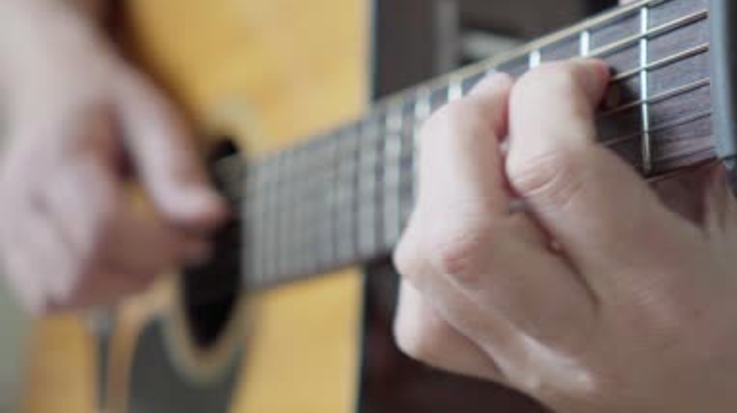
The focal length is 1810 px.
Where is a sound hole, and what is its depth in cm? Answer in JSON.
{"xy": [226, 261], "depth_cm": 80.1}
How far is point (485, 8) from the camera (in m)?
0.70
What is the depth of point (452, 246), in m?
0.49
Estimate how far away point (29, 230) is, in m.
0.87
